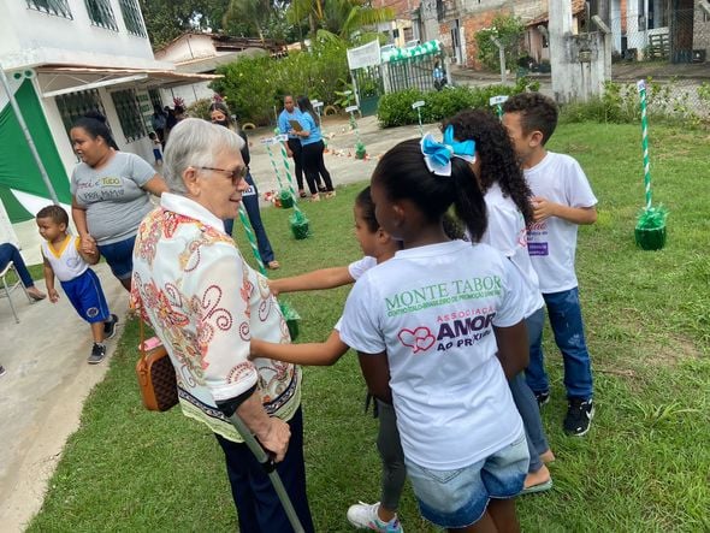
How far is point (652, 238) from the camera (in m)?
4.645
